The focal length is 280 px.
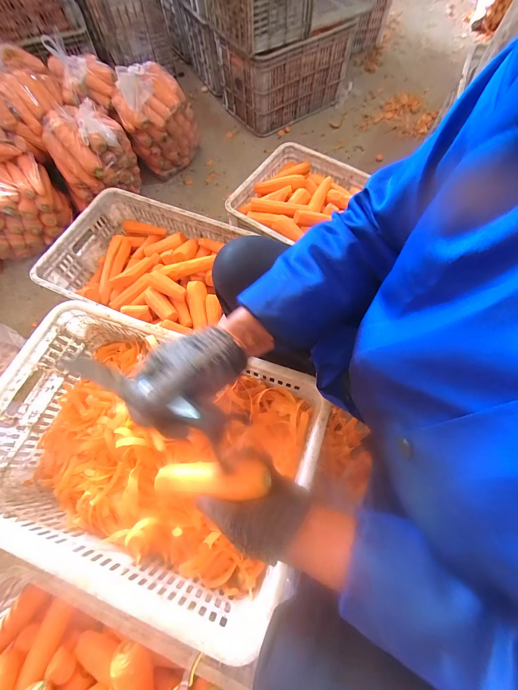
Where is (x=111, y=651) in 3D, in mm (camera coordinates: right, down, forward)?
(-252, 527, 477)

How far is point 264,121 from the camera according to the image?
1.29m

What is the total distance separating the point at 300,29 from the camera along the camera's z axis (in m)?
1.08

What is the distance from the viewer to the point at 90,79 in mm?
1103

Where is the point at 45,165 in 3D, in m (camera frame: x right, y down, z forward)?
(-0.829, -0.700, 1.082)

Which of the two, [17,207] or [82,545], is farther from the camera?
[17,207]

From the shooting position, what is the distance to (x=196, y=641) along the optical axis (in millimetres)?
384

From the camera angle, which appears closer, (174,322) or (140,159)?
(174,322)

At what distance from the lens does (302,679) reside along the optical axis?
27.2 cm

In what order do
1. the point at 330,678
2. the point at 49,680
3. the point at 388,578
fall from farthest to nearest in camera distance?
the point at 49,680 > the point at 330,678 > the point at 388,578

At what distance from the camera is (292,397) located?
23.76 inches

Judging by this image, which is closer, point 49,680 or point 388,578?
point 388,578

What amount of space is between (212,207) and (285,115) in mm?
618

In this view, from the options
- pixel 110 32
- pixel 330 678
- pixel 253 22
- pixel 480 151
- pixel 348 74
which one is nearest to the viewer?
pixel 480 151

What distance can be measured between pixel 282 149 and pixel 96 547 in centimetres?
107.8

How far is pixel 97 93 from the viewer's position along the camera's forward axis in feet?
3.67

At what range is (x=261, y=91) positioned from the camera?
119.5cm

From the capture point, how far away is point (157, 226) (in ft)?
2.87

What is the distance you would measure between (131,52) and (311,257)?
2311 mm

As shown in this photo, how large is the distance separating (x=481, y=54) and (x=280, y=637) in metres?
1.64

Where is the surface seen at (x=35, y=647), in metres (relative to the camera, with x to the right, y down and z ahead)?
(-0.384, 0.520, 0.478)

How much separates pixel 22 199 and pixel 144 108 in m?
0.54

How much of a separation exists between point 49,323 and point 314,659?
68.9 cm
